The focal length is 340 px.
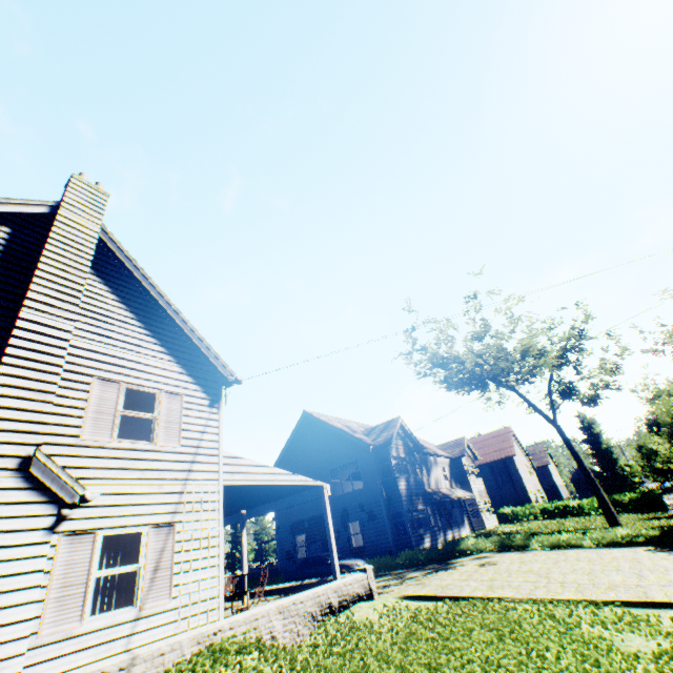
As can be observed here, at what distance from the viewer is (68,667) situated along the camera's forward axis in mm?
6062

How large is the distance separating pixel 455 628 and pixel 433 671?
2457mm

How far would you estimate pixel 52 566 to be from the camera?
6473 millimetres

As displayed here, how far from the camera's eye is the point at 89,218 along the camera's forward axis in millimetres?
9891

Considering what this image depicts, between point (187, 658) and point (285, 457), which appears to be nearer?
point (187, 658)

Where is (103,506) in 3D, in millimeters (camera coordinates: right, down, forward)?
(-5210, 3799, 7527)

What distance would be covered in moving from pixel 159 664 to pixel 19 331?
755 centimetres

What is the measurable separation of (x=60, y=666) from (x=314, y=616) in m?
6.54

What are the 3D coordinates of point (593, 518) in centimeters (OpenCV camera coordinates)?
(2308, 1638, 3020)

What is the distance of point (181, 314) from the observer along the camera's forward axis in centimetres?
1105

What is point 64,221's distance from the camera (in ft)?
30.3

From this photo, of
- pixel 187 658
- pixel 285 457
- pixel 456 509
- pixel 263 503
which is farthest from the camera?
pixel 456 509

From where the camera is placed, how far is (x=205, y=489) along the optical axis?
9531 millimetres

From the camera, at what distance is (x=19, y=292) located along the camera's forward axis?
813 cm

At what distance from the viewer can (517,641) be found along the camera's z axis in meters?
7.38

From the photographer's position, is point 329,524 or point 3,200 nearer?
point 3,200

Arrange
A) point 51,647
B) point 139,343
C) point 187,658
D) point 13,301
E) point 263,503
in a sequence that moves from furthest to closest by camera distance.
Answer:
1. point 263,503
2. point 139,343
3. point 13,301
4. point 187,658
5. point 51,647

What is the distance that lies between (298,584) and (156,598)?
344 inches

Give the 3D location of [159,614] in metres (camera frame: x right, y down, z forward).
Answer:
(-3.91, 6.14, 7.43)

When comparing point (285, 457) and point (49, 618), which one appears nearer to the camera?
point (49, 618)

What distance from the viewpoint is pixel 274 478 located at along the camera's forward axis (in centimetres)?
1163

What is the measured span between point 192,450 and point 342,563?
13158mm

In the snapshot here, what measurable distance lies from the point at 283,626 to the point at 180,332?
9.19 m
